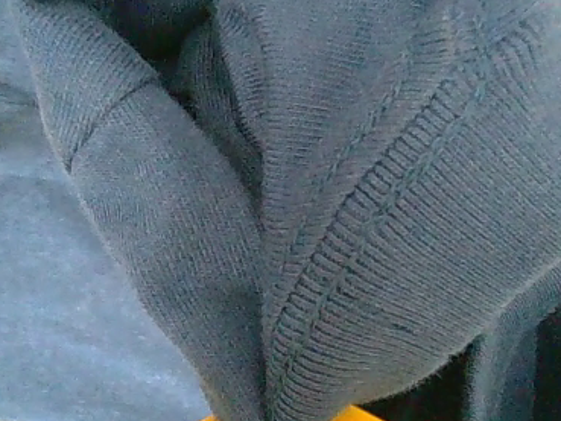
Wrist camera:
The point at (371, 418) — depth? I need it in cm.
8 cm
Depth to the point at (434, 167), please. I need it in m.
0.07 m
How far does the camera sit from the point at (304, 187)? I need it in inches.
3 in
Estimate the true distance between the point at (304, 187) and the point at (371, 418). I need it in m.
0.04 m
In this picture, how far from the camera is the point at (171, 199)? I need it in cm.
8 cm
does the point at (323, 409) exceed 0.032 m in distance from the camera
yes
